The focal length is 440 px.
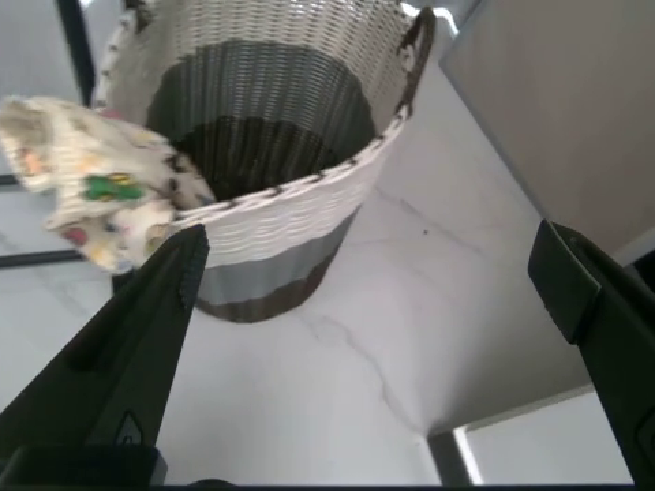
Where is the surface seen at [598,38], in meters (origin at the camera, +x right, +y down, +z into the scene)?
(0.617, -0.471, 0.977)

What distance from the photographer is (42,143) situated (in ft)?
1.066

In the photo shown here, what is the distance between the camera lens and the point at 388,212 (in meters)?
0.991

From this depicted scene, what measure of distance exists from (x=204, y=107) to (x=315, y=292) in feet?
1.269

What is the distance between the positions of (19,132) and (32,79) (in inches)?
29.87

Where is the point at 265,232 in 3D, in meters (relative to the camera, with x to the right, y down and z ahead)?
(-0.061, -0.013, 0.434)

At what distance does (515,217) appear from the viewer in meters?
1.110

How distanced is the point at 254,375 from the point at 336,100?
0.495 metres

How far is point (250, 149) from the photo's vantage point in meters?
0.859

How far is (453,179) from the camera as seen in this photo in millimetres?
1107

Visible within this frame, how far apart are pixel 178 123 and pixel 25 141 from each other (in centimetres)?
38.8

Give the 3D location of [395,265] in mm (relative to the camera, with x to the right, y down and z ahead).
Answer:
(143, 42, 928)

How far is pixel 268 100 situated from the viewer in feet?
2.596

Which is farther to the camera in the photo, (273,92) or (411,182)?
(411,182)

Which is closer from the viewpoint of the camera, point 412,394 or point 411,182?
point 412,394

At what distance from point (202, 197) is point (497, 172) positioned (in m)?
0.959

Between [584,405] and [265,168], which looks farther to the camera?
[265,168]

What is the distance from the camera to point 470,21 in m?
1.274

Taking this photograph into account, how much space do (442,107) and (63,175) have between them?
3.703ft

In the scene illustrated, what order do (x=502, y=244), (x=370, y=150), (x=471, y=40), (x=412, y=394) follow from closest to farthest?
(x=370, y=150), (x=412, y=394), (x=502, y=244), (x=471, y=40)

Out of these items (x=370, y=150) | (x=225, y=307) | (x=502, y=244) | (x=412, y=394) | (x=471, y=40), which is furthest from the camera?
(x=471, y=40)

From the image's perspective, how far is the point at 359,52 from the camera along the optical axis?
0.701 meters

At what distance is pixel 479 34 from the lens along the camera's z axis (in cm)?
124.9
